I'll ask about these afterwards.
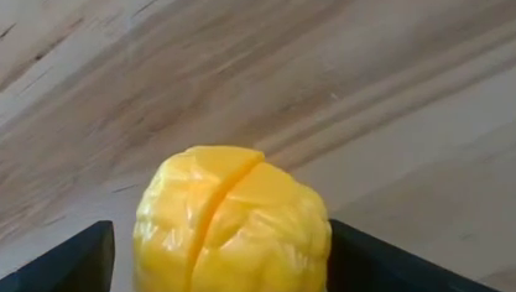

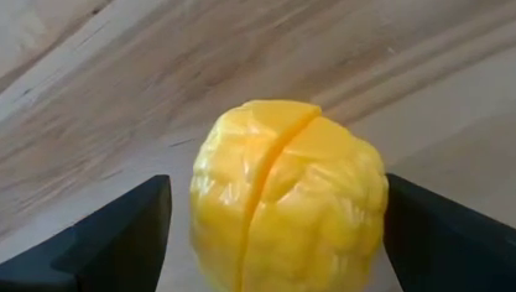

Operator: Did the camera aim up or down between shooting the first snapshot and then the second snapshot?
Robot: Down.
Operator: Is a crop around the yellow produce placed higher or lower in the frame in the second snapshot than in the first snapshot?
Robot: Higher.
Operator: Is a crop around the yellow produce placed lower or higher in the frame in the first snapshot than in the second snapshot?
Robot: Lower.
